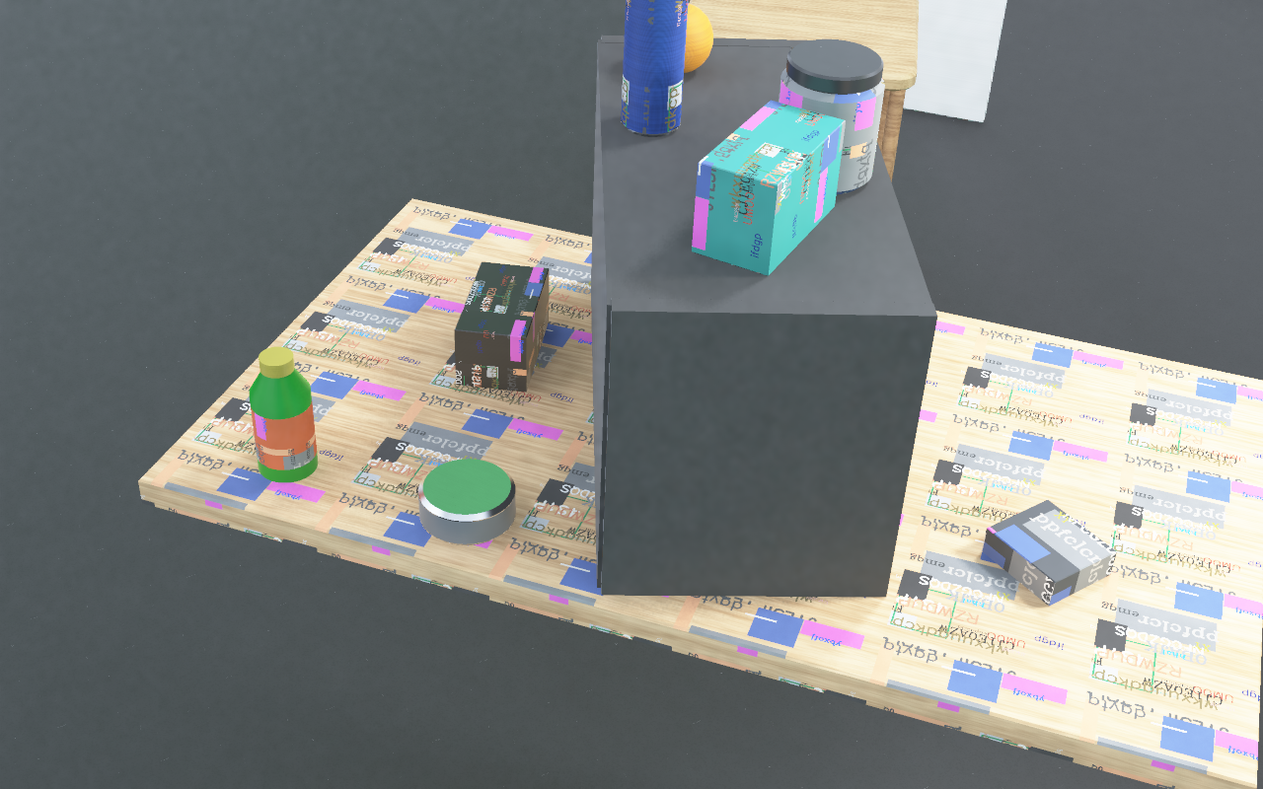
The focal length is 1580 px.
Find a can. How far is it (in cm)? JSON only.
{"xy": [467, 502], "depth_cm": 136.6}
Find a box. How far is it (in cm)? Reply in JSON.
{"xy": [1048, 551], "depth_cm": 135.4}
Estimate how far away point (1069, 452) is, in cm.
151.5
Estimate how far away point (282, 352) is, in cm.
138.7
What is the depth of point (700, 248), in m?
1.23
